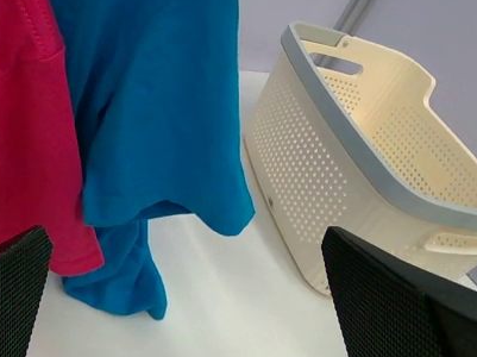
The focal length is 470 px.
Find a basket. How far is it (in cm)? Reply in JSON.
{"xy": [351, 152], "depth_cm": 49.2}
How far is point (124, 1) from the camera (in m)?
0.262
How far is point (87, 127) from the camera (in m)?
0.320
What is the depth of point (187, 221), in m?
0.579
